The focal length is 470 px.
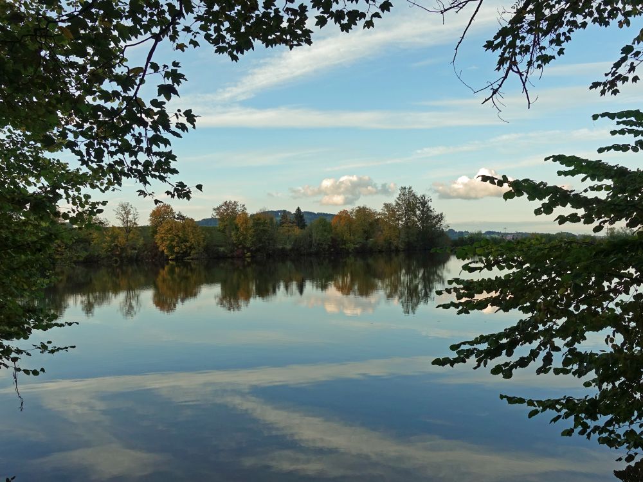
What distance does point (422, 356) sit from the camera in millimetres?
15703

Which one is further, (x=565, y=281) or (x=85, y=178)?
(x=85, y=178)

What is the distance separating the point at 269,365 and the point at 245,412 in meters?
4.07

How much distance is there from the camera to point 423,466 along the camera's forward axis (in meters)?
8.52

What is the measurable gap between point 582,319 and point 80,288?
144 ft

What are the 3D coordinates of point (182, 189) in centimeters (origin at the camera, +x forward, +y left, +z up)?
(554, 165, 60)

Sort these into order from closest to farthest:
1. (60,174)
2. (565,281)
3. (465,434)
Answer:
1. (565,281)
2. (60,174)
3. (465,434)

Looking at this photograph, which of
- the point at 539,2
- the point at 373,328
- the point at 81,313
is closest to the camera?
the point at 539,2

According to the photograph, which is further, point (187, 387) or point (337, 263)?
point (337, 263)

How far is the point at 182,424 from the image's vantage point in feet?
34.2

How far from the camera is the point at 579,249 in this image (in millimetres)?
4512

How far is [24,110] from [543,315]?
592cm

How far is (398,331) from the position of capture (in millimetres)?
19766

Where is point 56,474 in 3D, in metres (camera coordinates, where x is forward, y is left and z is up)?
(8.44, 4.78, -4.21)

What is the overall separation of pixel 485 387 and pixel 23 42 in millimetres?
11966

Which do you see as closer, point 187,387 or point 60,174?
point 60,174

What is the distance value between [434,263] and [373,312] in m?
44.8

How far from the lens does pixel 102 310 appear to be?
28312 millimetres

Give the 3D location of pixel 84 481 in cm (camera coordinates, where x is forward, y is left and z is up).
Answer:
(821, 415, -421)

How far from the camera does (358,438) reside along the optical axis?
954 centimetres

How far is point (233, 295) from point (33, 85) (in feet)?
99.0

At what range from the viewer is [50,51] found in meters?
4.40

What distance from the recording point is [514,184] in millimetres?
5109
